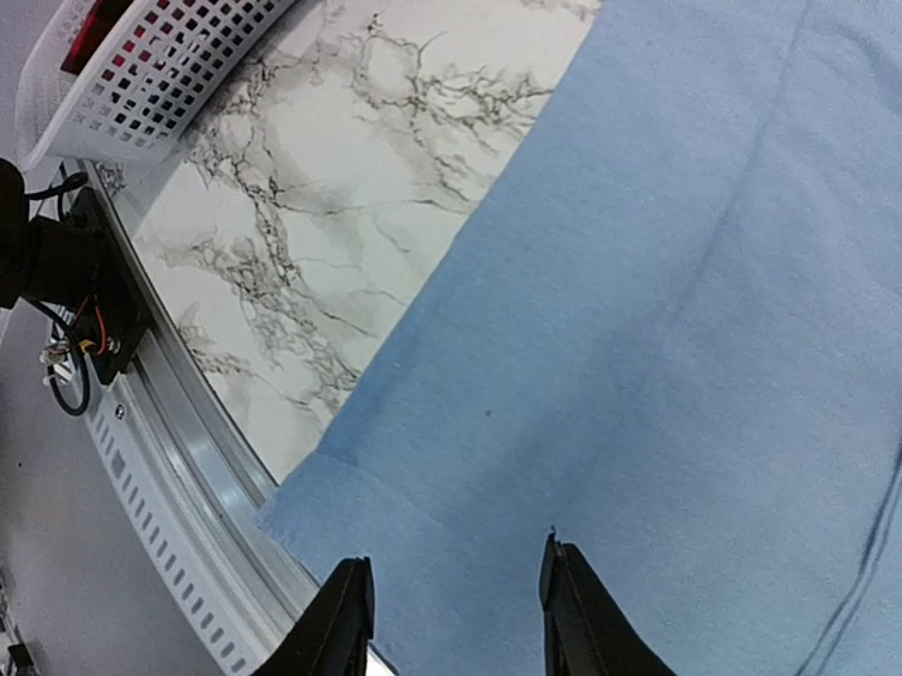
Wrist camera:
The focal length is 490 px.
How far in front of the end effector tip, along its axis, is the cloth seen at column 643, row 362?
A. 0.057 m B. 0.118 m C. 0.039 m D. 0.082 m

D. 0.082 m

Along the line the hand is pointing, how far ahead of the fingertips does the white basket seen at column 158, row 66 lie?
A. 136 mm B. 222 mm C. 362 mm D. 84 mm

B. 222 mm

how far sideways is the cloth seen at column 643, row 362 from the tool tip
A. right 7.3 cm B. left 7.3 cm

A. right 7.3 cm

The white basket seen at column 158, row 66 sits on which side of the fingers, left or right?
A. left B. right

A. left

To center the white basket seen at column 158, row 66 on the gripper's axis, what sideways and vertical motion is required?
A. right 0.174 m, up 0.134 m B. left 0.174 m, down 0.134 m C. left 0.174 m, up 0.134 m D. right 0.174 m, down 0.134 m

C. left 0.174 m, up 0.134 m

